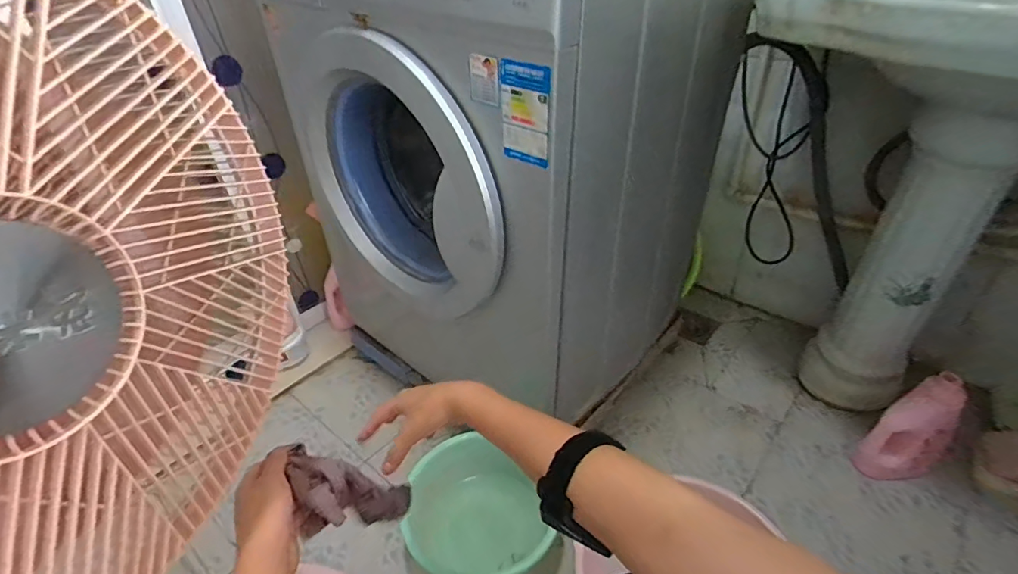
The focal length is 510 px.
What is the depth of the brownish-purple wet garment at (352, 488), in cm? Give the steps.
Edge pixels: (290, 487), (410, 487)
Actual size parallel to the image plane ~ 12.8 cm
Size in pixels = 410 - 290 = 120 px
Distance from the camera = focal length * actual size / size in pixels = 510 * 12.8 / 120 = 54.4 cm
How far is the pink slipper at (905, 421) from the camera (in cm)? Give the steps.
Edge pixels: (957, 375), (874, 479)
Actual size parallel to the image plane ~ 23.0 cm
Size in pixels = sqrt((957 - 874)**2 + (479 - 375)**2) = 133 px
Distance from the camera = focal length * actual size / size in pixels = 510 * 23.0 / 133 = 88.2 cm
